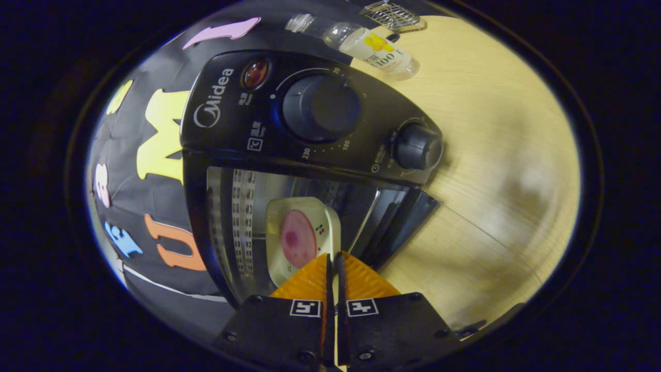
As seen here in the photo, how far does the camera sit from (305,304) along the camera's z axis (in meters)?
0.061

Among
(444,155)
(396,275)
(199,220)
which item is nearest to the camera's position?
(199,220)

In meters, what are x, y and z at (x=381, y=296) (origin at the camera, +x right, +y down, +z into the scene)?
(0.028, 0.068, 0.071)

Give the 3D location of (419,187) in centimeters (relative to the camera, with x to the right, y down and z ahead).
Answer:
(8.3, -0.3, 13.8)

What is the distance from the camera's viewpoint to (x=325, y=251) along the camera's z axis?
15.2 cm

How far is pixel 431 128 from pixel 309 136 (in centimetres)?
10.4

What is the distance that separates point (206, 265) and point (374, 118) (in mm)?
159

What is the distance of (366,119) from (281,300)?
11.5 cm

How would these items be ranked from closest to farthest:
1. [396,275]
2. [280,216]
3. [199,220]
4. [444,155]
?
[199,220]
[444,155]
[396,275]
[280,216]

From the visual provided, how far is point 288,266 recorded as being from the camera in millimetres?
210

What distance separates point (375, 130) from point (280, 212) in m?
0.185

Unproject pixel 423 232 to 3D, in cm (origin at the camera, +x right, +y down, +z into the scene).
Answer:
(9.7, 5.0, 14.8)

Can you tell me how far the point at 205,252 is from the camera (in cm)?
7.7

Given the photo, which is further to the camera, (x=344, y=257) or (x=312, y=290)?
(x=344, y=257)

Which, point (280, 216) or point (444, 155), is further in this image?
point (280, 216)

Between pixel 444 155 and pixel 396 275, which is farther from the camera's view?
pixel 396 275

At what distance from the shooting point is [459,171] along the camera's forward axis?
12.1cm

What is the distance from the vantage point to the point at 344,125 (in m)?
0.067

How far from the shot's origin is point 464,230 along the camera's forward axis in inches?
4.32

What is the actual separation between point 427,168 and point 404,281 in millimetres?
153

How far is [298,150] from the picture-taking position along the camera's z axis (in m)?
0.073

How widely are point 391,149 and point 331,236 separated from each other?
0.091m

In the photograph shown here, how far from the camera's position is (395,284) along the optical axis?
16.5 centimetres
